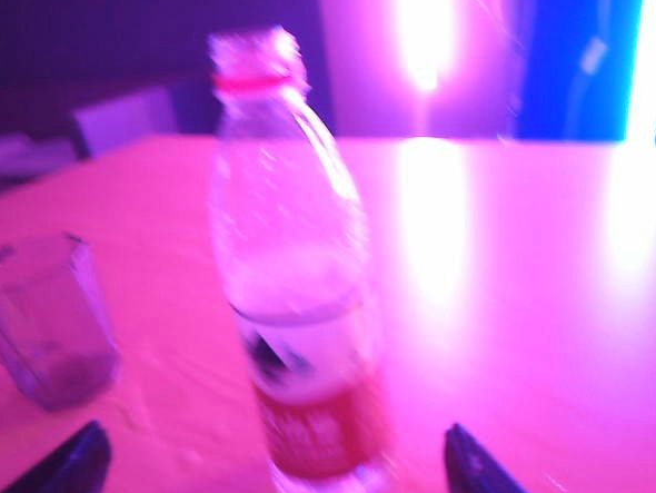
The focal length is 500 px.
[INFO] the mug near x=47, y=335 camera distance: 335 mm
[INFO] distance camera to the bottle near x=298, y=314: 200 mm
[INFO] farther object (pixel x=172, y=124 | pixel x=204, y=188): pixel x=172, y=124
